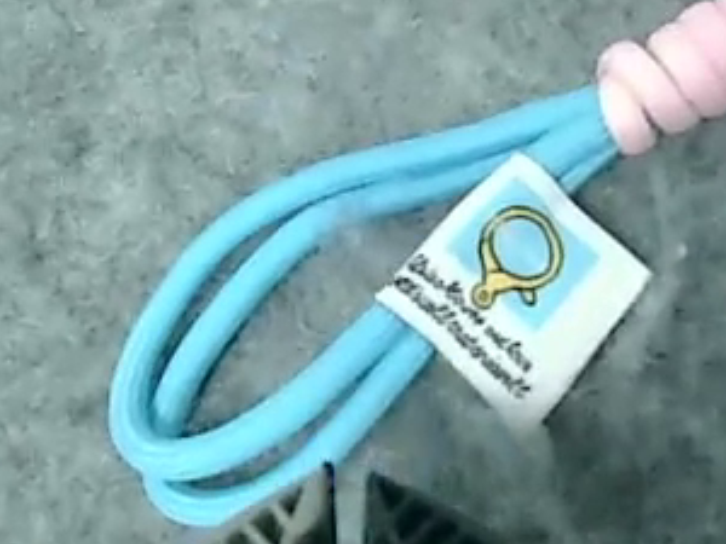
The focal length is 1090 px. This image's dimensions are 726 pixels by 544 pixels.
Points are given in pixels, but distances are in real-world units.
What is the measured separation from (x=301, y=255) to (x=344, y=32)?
4.0cm

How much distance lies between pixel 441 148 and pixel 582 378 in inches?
1.59

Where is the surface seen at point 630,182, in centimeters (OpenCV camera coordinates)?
(3.9, -1.3, 15.9)

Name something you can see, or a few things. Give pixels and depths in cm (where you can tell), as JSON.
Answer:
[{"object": "small paper tag", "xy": [514, 286], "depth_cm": 15.2}, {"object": "blue pull cord", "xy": [284, 337]}]

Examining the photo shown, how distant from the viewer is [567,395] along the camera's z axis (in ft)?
0.497

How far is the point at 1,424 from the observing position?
17.5cm

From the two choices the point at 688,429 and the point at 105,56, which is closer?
the point at 688,429

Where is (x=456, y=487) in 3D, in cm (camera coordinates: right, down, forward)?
(1.3, 3.0, 15.2)

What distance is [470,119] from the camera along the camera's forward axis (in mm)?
170

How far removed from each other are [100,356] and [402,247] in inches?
1.99

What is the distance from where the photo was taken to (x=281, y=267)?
0.166 metres

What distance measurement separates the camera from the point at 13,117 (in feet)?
0.636

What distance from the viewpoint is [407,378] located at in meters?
0.153

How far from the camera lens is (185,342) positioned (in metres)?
0.166

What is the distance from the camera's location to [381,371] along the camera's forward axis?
0.501ft

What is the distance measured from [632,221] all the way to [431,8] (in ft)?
0.165

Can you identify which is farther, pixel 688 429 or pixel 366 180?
pixel 366 180

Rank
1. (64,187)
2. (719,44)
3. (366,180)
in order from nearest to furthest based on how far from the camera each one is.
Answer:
(719,44), (366,180), (64,187)
